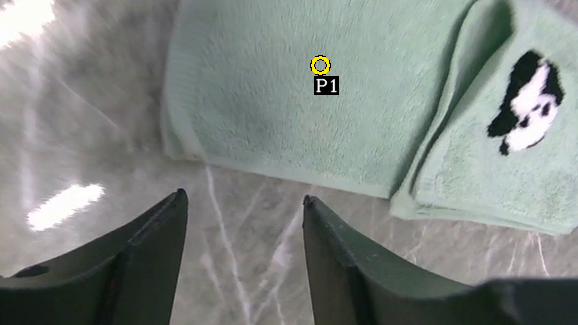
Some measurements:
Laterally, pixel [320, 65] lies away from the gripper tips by 0.035 m to the right.
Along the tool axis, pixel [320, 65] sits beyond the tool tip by 0.073 m.
